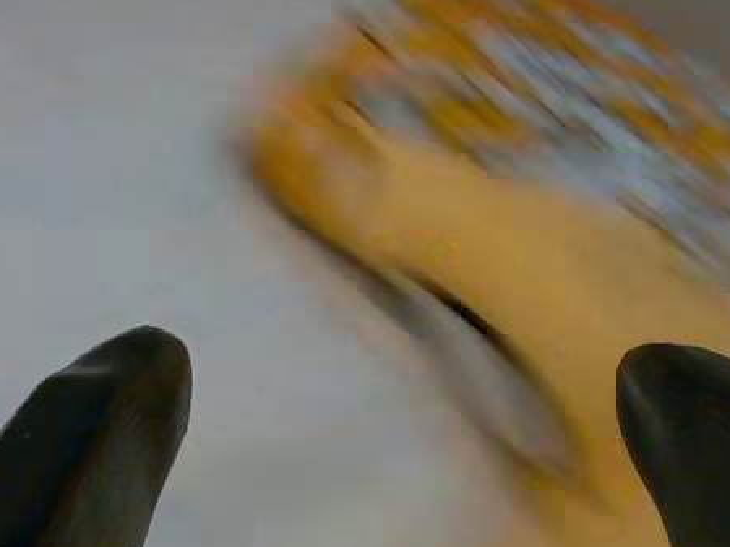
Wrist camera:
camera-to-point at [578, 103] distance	66 centimeters
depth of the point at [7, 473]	6 centimeters
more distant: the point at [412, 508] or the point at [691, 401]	The point at [412, 508]
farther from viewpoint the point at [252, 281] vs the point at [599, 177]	The point at [599, 177]
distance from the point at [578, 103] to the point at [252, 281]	48 centimeters
